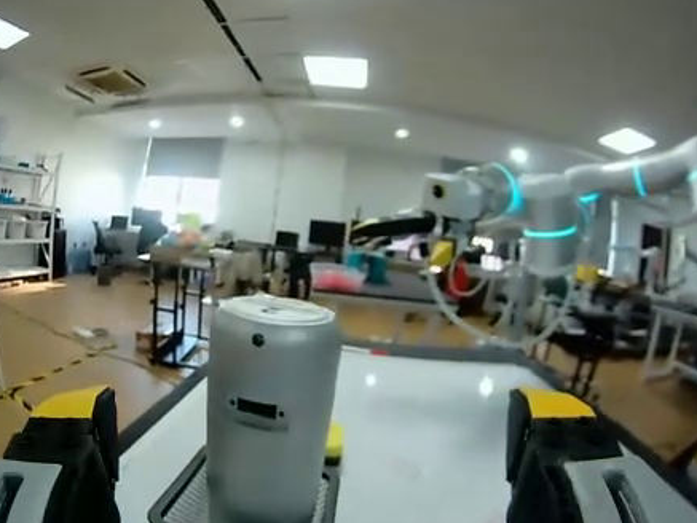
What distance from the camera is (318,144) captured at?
16.297 feet

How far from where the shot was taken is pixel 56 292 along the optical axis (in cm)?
283.0

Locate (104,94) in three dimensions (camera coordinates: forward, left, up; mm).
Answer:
(3226, 3213, 2223)

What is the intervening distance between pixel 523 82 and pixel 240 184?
4130 mm

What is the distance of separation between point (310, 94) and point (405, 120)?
121.8cm

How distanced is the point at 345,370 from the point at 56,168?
4.898 meters

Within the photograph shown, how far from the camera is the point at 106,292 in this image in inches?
133.80

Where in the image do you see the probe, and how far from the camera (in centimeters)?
(270,412), 10.1 centimeters

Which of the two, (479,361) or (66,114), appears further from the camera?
(66,114)

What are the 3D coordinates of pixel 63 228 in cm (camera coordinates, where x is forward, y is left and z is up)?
(361.5, 413.6, 43.6)

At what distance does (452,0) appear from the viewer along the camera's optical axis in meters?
1.696

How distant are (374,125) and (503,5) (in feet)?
8.895

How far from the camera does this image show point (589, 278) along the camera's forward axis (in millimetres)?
4062

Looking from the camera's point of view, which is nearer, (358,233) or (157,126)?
(358,233)

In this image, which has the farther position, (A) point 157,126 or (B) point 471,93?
(A) point 157,126

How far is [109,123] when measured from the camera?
3989mm

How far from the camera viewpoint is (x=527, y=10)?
62.01 inches

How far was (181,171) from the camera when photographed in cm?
479.6
